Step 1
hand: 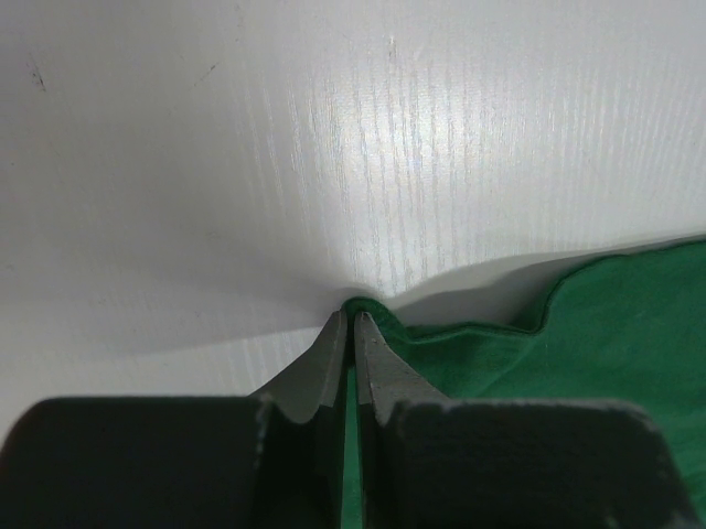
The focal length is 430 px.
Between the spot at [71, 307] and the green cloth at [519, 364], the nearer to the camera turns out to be the spot at [71, 307].
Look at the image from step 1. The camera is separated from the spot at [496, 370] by 171 mm.
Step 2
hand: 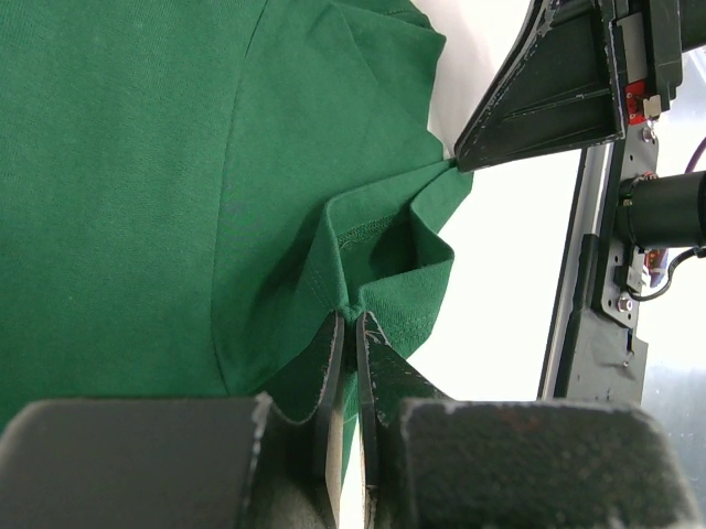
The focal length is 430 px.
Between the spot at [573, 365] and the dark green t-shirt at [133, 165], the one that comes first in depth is the dark green t-shirt at [133, 165].
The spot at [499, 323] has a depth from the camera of 293 mm.
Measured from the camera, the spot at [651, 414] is 433 mm away.
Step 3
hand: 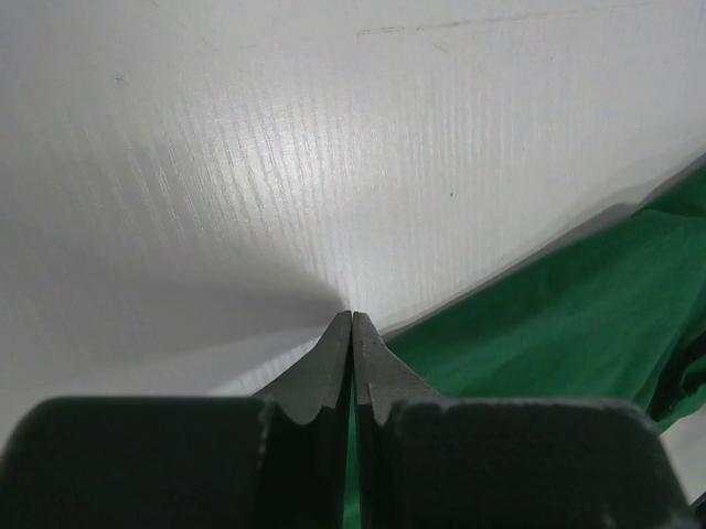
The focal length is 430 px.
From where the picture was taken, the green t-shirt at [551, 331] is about 199 mm away.
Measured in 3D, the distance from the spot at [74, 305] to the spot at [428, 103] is 120 mm.
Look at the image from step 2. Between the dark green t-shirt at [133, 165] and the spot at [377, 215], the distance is 108 mm.
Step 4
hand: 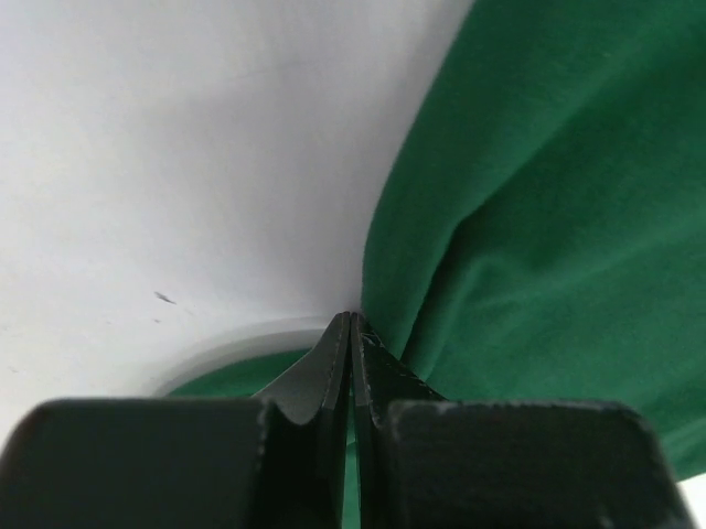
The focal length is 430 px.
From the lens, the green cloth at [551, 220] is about 125 mm away.
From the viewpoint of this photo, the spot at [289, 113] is 109 mm away.
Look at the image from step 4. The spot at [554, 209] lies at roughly 123 mm from the camera.
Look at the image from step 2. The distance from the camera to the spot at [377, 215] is 210 mm.
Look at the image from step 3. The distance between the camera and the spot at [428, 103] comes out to 138 mm.
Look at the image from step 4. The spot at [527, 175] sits 120 mm from the camera.
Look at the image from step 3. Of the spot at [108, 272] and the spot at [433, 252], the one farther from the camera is the spot at [433, 252].
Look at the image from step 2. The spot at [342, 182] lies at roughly 206 mm from the camera.
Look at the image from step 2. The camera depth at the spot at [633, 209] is 368 mm.
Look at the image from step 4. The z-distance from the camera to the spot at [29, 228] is 147 mm.
